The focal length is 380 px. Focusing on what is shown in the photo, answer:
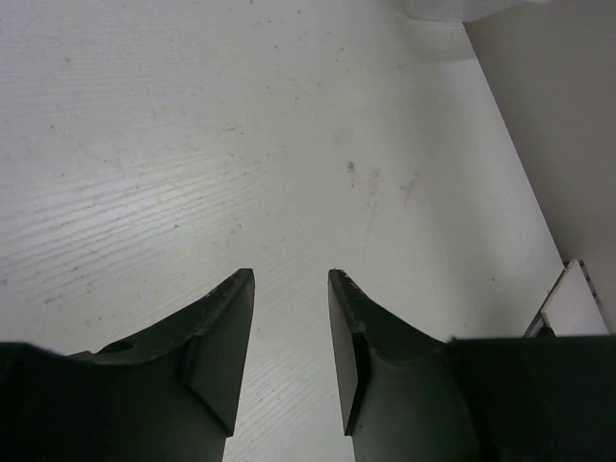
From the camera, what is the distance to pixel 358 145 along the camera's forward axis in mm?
349

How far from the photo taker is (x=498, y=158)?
531mm

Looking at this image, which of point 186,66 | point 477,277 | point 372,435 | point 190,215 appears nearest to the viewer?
point 372,435

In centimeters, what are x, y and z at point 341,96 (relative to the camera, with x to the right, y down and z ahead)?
(3.8, -13.1, 35.0)

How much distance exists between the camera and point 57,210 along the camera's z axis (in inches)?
7.52

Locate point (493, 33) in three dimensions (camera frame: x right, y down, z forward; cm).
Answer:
(30.1, -31.7, 58.0)

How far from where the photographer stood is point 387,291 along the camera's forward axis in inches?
12.93

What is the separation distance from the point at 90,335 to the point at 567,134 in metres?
0.666

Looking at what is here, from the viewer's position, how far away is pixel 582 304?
1.915 ft

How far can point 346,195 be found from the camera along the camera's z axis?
12.76 inches

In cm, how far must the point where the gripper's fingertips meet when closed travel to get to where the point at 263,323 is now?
10.9

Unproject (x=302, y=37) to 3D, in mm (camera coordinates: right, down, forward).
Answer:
(2, -180, 336)

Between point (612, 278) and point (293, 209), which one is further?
point (612, 278)

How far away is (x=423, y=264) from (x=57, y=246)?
11.95 inches

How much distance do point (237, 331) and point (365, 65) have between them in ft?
1.138

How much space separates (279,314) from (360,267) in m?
0.091

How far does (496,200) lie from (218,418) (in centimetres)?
50.3

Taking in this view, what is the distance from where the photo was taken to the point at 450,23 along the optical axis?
21.18 inches

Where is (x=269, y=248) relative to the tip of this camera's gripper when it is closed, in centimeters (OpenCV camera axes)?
(-1.8, -0.8, 11.5)

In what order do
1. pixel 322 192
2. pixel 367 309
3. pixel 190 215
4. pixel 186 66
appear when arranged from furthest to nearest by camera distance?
1. pixel 322 192
2. pixel 186 66
3. pixel 190 215
4. pixel 367 309

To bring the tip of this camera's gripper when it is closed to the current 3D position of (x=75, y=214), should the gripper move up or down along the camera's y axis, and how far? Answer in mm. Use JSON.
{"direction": "up", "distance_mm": 28}

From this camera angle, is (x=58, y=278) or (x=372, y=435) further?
(x=58, y=278)

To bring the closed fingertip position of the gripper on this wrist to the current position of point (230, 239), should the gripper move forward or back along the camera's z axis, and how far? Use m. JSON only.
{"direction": "forward", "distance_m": 0.098}

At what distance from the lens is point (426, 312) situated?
0.355 meters

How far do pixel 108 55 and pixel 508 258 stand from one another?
48.4cm

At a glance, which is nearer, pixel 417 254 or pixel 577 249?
pixel 417 254

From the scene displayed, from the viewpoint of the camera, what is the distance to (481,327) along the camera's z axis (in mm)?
407
